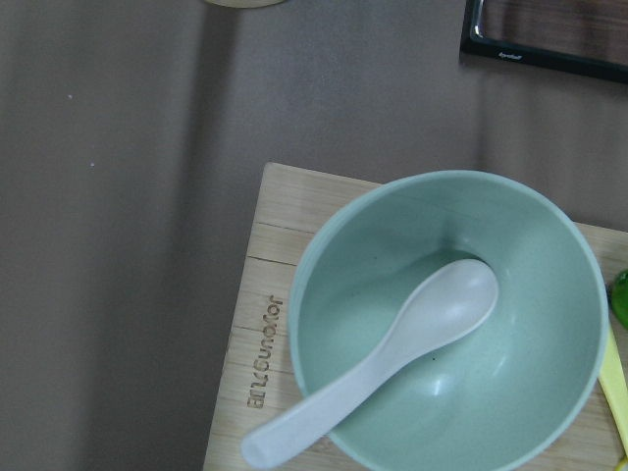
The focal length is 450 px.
Depth estimate for the surface at column 522, row 133, please.
[A] 154 mm
[B] 321 mm
=> B
Quick sanity check: the surface at column 375, row 63 more than 800 mm out from the camera?
[A] No
[B] Yes
=> A
Where along the depth axis is the surface at column 455, row 177, counting from the camera?
[A] 181 mm
[B] 110 mm
=> A
Can you estimate how far the surface at column 536, row 60 is from the surface at column 375, row 63?
[A] 32 mm
[B] 74 mm
[C] 114 mm
[D] 49 mm
=> C
